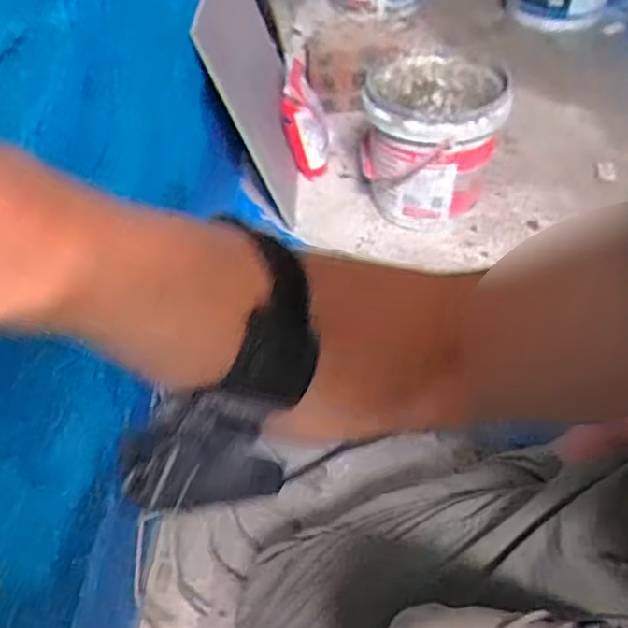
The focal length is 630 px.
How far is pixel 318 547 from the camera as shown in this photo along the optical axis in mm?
639

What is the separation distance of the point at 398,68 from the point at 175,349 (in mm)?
1024

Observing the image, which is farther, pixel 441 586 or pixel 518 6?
pixel 518 6

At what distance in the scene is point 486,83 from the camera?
1118 mm

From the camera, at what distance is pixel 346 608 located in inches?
21.64

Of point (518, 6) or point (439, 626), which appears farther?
point (518, 6)

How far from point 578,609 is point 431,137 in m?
0.72

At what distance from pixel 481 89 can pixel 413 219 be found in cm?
27.1

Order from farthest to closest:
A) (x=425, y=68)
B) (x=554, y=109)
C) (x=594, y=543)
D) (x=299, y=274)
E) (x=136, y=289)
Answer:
(x=554, y=109) → (x=425, y=68) → (x=594, y=543) → (x=299, y=274) → (x=136, y=289)

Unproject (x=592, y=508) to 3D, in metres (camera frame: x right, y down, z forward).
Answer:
(0.225, 0.157, 0.504)

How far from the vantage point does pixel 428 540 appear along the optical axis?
22.63 inches

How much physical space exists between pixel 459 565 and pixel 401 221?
715 millimetres

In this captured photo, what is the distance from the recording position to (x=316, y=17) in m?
1.77

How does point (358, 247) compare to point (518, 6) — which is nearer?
point (358, 247)

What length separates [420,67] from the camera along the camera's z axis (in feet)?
3.66

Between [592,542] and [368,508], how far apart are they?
227 millimetres

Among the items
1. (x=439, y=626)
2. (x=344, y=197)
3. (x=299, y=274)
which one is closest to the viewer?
(x=299, y=274)

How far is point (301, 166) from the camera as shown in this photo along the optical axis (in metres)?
1.27

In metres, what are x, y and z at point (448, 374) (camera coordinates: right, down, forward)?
(0.066, 0.030, 0.308)

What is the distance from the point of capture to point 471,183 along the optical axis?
3.601 feet

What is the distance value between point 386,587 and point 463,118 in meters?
0.70

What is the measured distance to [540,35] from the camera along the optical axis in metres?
1.57

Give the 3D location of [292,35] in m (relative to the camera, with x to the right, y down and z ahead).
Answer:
(-0.063, -0.802, 1.800)
